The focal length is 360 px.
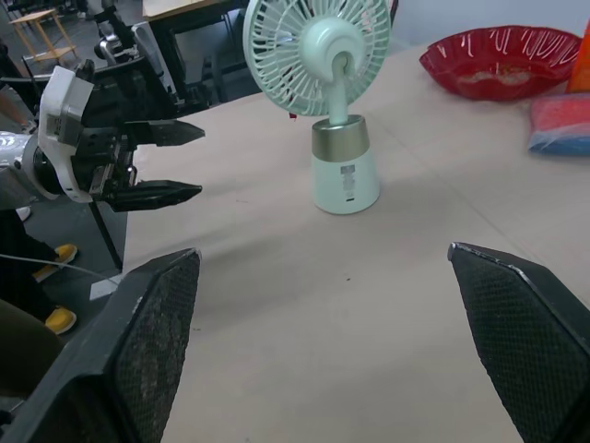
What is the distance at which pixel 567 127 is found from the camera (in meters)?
0.395

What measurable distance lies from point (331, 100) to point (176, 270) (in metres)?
0.302

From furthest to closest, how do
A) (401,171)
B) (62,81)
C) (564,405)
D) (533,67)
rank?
1. (533,67)
2. (401,171)
3. (62,81)
4. (564,405)

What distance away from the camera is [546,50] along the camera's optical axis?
566mm

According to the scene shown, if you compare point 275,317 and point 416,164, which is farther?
point 416,164

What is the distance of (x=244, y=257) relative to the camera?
1.262 feet

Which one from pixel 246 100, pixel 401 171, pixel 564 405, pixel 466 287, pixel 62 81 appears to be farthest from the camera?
pixel 246 100

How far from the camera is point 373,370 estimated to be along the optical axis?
0.273 metres

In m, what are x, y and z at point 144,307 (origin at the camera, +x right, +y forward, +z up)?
(-0.028, 0.066, -0.016)

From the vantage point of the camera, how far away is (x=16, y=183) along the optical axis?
314 mm

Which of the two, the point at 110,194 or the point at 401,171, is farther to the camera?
the point at 401,171

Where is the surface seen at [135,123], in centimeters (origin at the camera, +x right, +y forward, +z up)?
(-15.6, 34.9, 9.6)

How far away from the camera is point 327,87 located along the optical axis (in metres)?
0.339

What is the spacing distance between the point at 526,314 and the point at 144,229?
44.9 centimetres

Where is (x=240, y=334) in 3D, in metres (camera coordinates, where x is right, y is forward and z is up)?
(-0.049, 0.316, -0.098)

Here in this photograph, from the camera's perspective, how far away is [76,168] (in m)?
0.304

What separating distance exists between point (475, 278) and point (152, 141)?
0.348 meters

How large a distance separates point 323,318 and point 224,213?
0.649ft

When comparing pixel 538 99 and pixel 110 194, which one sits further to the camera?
pixel 538 99

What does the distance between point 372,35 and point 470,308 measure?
316mm

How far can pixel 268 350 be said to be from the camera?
30.1cm

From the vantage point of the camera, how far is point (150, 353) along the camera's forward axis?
0.067 m

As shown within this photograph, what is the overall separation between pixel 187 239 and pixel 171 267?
1.166 ft
